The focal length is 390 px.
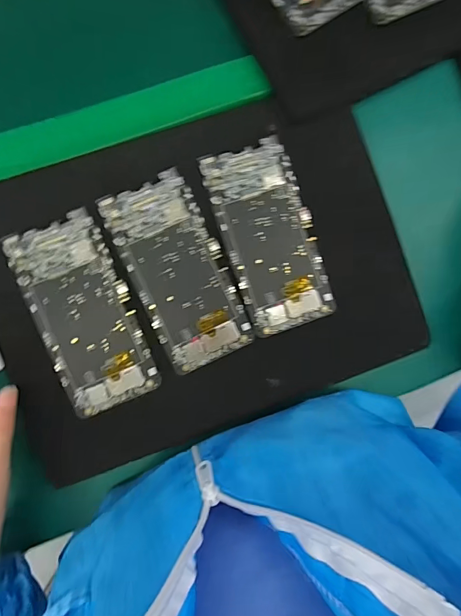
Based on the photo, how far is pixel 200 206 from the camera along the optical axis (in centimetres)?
31.9

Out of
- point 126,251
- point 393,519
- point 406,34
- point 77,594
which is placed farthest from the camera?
point 406,34

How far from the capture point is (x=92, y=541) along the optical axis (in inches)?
10.35

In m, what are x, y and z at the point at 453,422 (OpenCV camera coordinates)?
(0.207, 0.106, 0.364)

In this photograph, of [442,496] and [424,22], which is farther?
[424,22]

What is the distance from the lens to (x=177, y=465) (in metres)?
0.281

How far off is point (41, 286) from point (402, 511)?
290 millimetres

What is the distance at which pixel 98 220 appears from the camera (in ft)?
1.018

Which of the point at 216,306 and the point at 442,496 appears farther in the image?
the point at 216,306

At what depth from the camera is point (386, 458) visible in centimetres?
23.8

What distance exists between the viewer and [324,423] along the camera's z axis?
0.281 metres

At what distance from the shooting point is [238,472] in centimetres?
25.2

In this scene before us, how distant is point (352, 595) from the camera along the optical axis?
16.7 centimetres

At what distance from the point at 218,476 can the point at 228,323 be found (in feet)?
0.397

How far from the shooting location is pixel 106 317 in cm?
31.4

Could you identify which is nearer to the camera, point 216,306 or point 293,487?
point 293,487

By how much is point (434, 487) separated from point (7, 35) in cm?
44.8

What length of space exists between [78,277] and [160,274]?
0.065 metres

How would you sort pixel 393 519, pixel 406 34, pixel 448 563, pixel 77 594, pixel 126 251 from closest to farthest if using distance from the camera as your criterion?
pixel 448 563 → pixel 393 519 → pixel 77 594 → pixel 126 251 → pixel 406 34

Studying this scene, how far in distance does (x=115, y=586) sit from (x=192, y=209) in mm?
261

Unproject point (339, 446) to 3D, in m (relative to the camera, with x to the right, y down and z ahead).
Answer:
(0.072, 0.091, 0.257)

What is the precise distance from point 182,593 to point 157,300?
7.78 inches

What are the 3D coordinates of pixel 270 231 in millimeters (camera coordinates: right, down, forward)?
(34, -65, 326)
